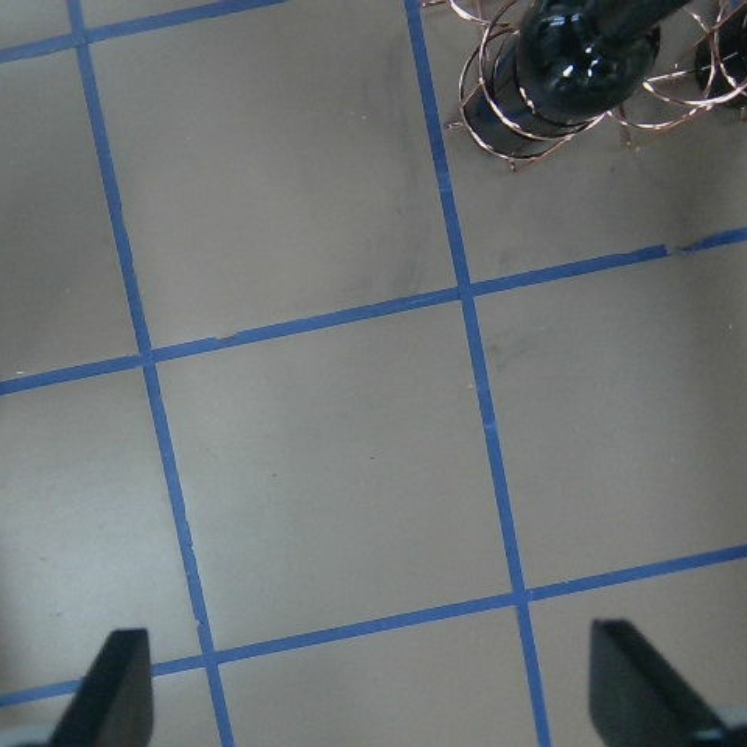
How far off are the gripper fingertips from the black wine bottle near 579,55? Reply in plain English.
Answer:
Estimated at 0.315 m.
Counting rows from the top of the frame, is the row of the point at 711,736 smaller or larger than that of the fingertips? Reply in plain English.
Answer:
The row number is larger for the point at 711,736.
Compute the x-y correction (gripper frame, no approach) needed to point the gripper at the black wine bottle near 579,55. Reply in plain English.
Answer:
The gripper should go 0.120 m right and 0.197 m up.
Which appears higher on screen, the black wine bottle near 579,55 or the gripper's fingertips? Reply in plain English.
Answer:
The black wine bottle near 579,55 is higher in the camera image.
